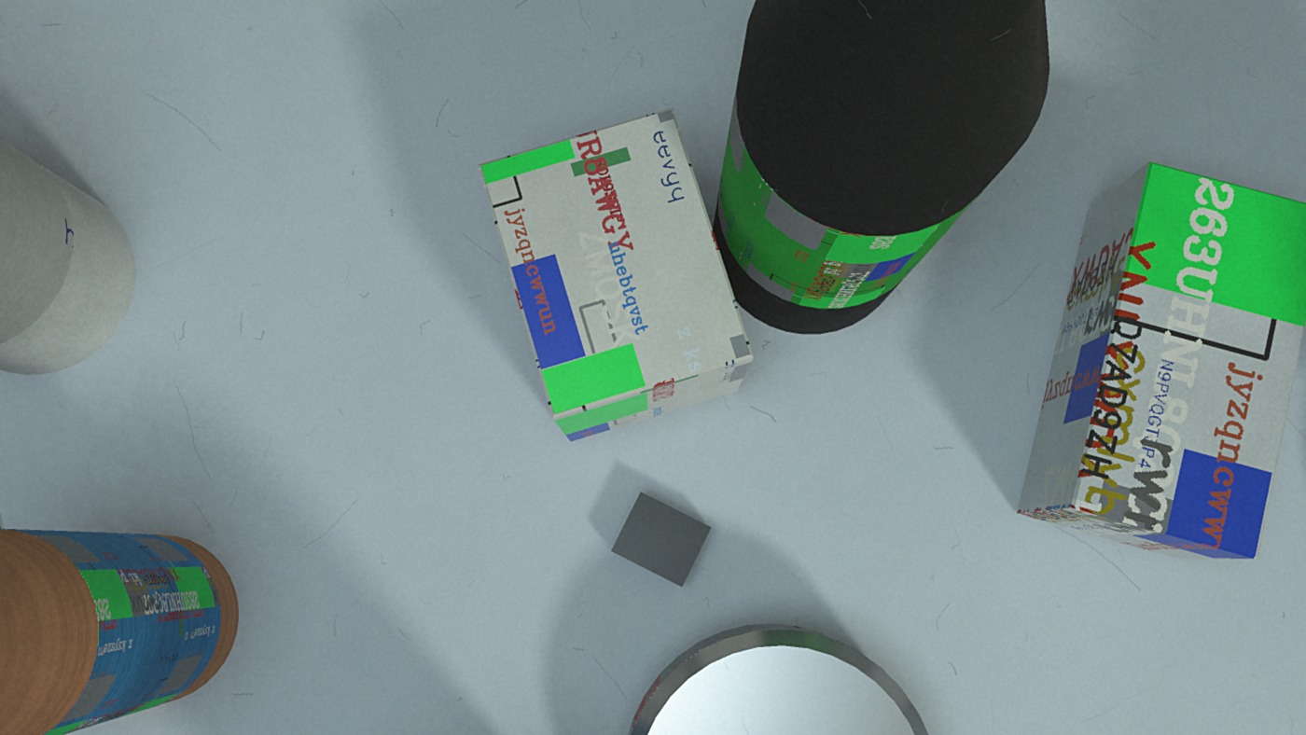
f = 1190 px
[request] Can you see whether the box at (x=618, y=274) or pixel (x=34, y=718) is farther from the camera?
(A) pixel (x=34, y=718)
(B) the box at (x=618, y=274)
[reply] B
[request] What's the distance from my viewpoint to pixel (x=1039, y=353)?
(A) 364 mm
(B) 746 mm
(C) 178 mm
[reply] A
[request] distance camera the block at (x=660, y=539)
(A) 716 mm
(B) 346 mm
(C) 167 mm
[reply] B
[request] How far away does pixel (x=701, y=583) sit from the point where this was shot?
(A) 756 mm
(B) 3452 mm
(C) 354 mm
(D) 1616 mm
[reply] C
[request] What's the range from the camera to pixel (x=692, y=401)?
(A) 544 mm
(B) 230 mm
(C) 353 mm
[reply] C
